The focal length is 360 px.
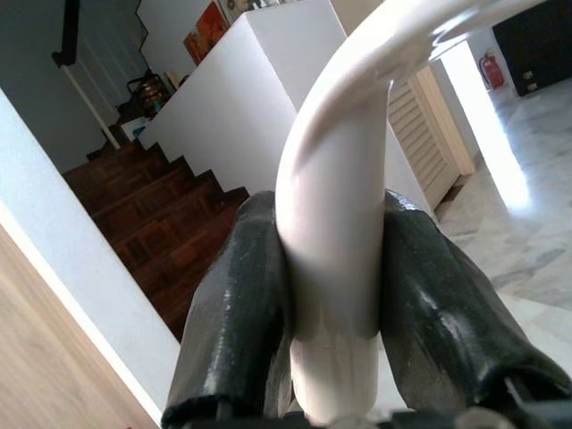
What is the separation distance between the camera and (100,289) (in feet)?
3.037

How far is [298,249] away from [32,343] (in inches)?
56.36

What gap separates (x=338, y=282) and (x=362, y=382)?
3.0cm

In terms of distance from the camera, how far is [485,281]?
0.204 ft

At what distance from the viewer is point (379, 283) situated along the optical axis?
7.1 cm

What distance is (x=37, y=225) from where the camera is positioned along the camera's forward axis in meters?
0.874

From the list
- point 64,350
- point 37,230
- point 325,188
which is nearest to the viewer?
point 325,188

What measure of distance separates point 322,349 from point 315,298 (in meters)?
0.015

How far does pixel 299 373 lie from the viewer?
3.33 inches

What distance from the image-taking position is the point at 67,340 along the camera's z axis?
47.72 inches

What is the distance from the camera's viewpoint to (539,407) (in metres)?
0.073

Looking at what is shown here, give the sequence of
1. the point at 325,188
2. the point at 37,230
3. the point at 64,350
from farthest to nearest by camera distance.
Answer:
the point at 64,350, the point at 37,230, the point at 325,188

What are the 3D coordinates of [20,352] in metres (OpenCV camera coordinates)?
(-0.842, 0.458, 1.138)

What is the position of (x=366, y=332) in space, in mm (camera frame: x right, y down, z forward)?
(17, 26, 75)

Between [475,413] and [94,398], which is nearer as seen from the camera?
[475,413]

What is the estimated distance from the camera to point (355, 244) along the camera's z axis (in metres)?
0.065

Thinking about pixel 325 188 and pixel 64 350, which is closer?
pixel 325 188

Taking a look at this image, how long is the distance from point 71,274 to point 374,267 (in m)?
1.008

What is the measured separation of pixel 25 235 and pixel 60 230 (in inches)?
2.81

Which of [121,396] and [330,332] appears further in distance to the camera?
[121,396]

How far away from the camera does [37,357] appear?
1162 millimetres

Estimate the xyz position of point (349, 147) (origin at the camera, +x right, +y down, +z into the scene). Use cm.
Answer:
(1.1, -1.0, 6.0)

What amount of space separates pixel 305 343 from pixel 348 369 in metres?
0.011
